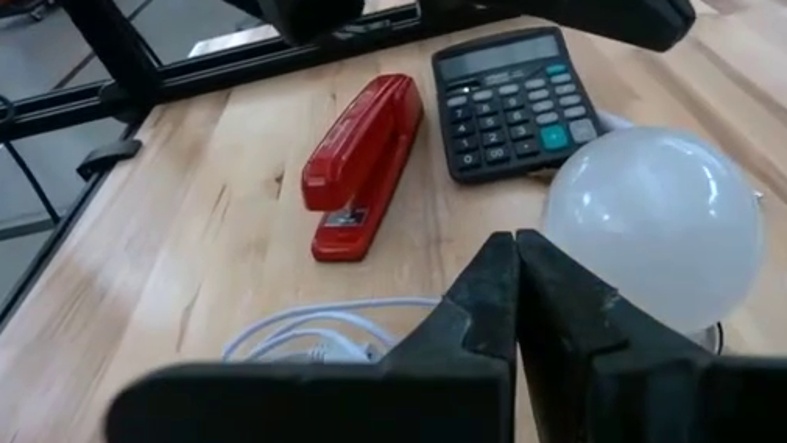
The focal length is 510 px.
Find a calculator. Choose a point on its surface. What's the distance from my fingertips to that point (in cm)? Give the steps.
Where the fingertips would meet: pixel (518, 263), depth ≈ 10.9 cm
Calculator: pixel (518, 113), depth ≈ 39.8 cm
Forward = object depth - fingertip depth = 39.8 - 10.9 = 28.9 cm
Right of the fingertips ≈ 2.8 cm
Down from the fingertips ≈ -6.8 cm
Total distance = sqrt(forward^2 + right^2 + down^2) = sqrt(28.9^2 + 2.8^2 + (-6.8)^2) = 29.8 cm
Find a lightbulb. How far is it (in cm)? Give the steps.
Pixel: (652, 219)
Edges: (577, 151), (750, 284)
Apparent span = sqrt((750 - 577)^2 + (284 - 151)^2) = 218 px
Actual span ≈ 5.6 cm
Distance = focal length * actual span / apparent span = 510 * 5.6 / 218 = 13.1 cm
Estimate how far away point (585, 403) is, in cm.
6.3
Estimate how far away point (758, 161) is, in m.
0.339
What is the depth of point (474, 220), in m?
0.349
